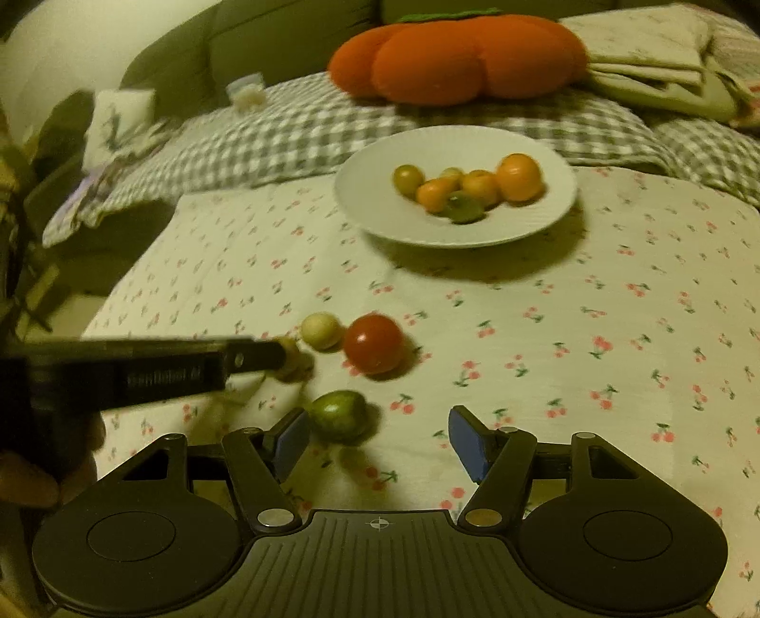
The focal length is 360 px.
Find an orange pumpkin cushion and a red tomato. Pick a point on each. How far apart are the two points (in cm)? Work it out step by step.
Orange pumpkin cushion: pixel (505, 56), depth ≈ 27.2 cm
Red tomato: pixel (373, 342), depth ≈ 19.8 cm
Difference in the image plane ≈ 31.9 cm
Depth difference = 27.2 - 19.8 = 7.4 cm
Distance = √(difference in the image plane² + depth difference²) = √(31.9² + 7.4²) = 32.7 cm
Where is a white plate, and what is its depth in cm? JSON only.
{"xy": [368, 198], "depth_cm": 29.4}
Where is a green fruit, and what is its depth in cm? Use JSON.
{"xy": [338, 415], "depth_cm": 17.5}
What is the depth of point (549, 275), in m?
0.231
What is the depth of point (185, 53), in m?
0.766
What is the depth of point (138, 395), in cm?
10.1
